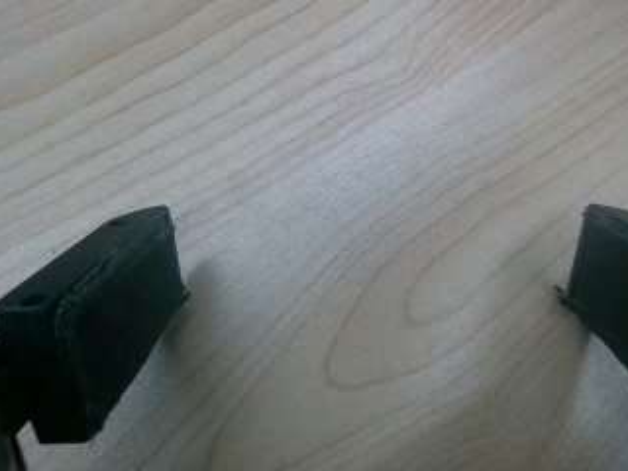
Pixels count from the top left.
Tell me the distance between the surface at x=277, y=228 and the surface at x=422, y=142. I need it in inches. They're about 1.8in apart.
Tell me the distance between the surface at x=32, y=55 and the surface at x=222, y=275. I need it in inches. They're about 3.7in apart.
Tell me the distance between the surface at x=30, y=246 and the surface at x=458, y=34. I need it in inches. They're about 5.1in apart.
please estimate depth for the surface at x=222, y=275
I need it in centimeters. The depth is 10.1cm.
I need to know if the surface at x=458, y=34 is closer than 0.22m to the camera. yes
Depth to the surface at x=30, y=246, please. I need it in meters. The depth is 0.107m.
